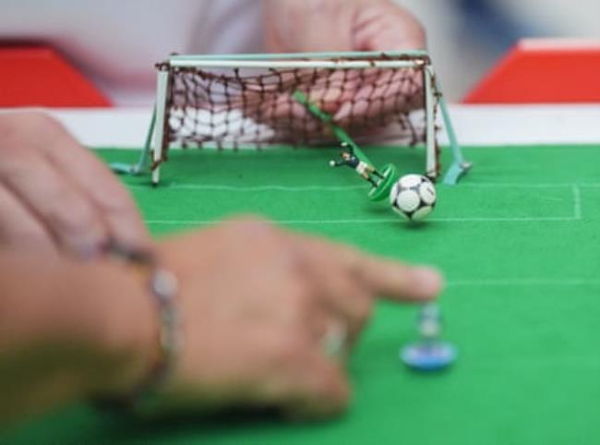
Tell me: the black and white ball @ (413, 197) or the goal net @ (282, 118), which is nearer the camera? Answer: The black and white ball
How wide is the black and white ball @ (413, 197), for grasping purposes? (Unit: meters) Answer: 0.02 meters
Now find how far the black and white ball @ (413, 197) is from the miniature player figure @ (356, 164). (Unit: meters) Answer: 0.05 meters
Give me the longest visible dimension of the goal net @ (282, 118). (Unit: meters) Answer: 0.14 meters
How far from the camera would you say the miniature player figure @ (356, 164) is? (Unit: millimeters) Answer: 811 millimeters
